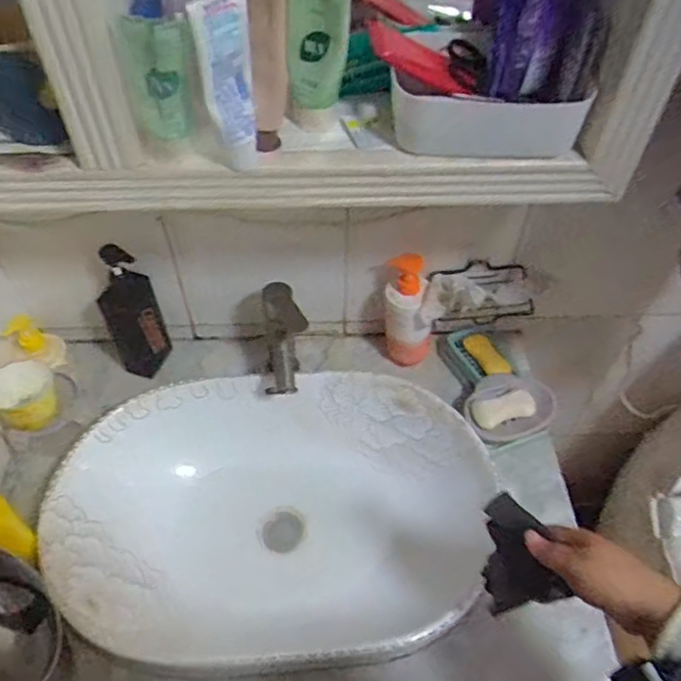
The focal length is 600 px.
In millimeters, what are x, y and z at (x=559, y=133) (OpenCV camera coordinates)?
(223, -211, 614)

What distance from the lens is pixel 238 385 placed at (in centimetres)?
90.7

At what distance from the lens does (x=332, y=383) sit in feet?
3.07

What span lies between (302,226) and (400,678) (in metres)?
0.62

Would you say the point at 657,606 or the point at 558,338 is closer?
the point at 657,606

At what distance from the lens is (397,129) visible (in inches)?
23.58

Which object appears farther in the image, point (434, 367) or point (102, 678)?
point (434, 367)

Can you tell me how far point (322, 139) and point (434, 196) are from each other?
200mm

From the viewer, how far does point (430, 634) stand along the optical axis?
687 millimetres

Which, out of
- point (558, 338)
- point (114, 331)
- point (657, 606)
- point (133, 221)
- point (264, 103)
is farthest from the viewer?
point (558, 338)

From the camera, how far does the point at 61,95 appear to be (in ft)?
1.69

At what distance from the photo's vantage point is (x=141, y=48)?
499 millimetres

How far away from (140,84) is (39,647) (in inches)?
22.03

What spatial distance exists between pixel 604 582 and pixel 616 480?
38.21 inches

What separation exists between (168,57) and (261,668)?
0.63 m

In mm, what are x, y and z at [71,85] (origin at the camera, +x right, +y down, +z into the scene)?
(-227, -216, 511)

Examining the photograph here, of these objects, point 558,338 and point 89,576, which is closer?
point 89,576

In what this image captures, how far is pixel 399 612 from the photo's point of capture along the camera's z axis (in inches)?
31.12

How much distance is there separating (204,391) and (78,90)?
1.589 feet

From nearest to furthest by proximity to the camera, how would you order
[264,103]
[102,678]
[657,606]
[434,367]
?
[657,606]
[264,103]
[102,678]
[434,367]

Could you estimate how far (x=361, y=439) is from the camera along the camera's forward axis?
0.94 metres

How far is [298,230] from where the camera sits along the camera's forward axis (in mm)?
924

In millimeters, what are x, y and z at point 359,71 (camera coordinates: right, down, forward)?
(20, -281, 632)
